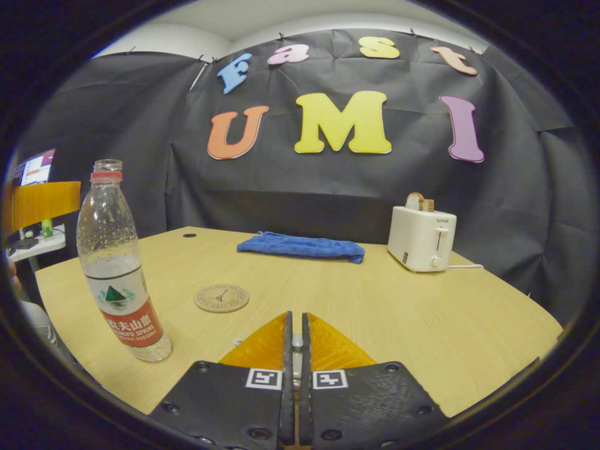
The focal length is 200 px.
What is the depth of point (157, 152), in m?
0.783
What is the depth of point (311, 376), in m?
0.066
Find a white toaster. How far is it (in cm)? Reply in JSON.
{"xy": [421, 238], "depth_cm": 40.6}
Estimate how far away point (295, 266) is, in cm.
47.1
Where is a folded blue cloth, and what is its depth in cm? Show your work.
Pixel: (302, 246)
Opposite edges: (245, 241), (365, 253)
Size in pixels = √((365 − 245)² + (253 − 241)²) = 121 px
Real size ≈ 34.9 cm
Distance = focal length × real size / size in pixels = 200 × 34.9 / 121 = 57.7 cm
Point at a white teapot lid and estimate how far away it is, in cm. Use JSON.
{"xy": [297, 340], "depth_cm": 10.3}
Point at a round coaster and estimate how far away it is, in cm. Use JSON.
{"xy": [222, 298], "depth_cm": 28.9}
